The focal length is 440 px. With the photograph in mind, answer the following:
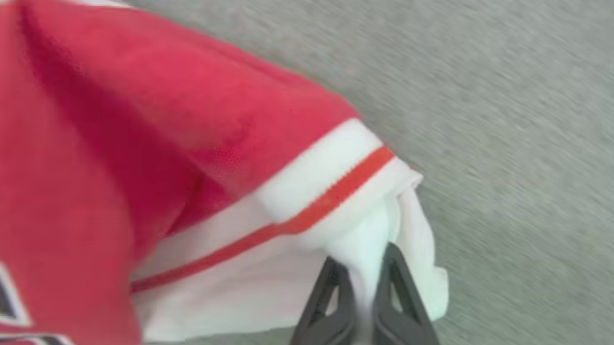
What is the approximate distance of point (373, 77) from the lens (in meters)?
0.17

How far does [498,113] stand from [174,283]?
131mm

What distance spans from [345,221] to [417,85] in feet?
0.30

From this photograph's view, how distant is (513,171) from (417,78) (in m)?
0.05

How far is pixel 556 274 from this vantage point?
15.4 centimetres

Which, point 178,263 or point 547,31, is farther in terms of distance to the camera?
point 547,31

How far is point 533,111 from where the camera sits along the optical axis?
165 mm

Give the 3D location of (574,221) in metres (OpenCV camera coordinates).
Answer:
(0.102, 0.019, 0.158)

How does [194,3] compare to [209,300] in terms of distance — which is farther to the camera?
[194,3]

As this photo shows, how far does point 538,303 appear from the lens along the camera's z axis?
152 millimetres

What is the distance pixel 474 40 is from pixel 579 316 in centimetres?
11.4

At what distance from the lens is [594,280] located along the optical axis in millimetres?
154

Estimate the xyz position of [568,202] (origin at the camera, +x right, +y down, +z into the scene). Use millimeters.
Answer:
(101, 12, 159)

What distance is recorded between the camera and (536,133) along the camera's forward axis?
0.16 meters

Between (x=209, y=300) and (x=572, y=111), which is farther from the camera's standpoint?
(x=572, y=111)

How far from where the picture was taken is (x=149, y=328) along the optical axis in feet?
0.47

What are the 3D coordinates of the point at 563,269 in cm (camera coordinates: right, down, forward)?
(9.6, 3.7, 15.4)

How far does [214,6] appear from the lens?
0.555 feet

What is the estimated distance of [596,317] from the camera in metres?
0.15

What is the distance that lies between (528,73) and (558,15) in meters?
0.03

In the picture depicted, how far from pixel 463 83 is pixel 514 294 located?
0.08 meters
